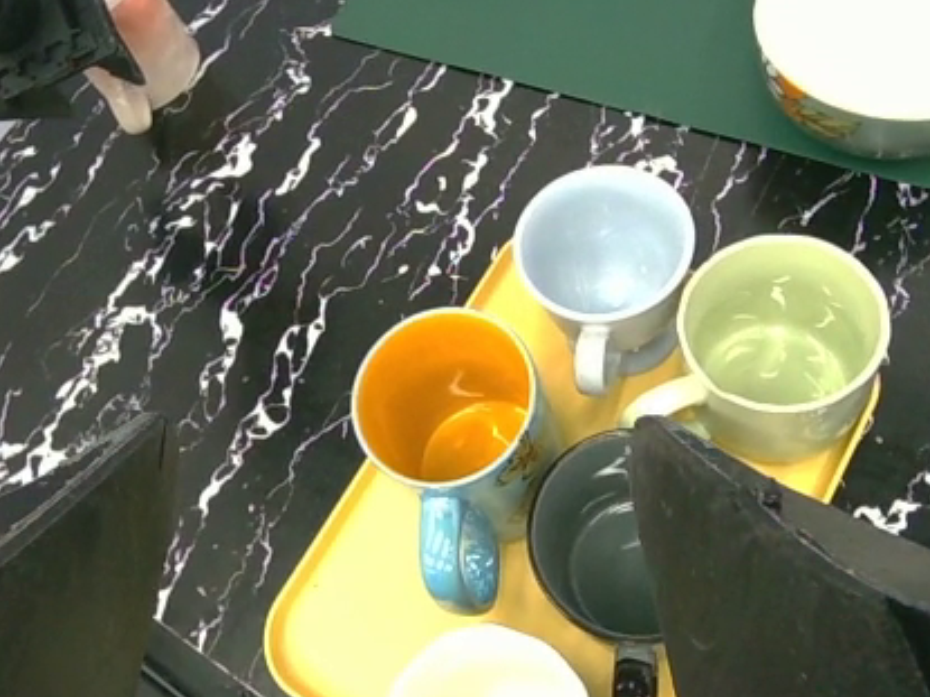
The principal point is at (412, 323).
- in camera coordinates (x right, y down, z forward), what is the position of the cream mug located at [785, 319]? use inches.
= (7.5, -0.1, 17.5)
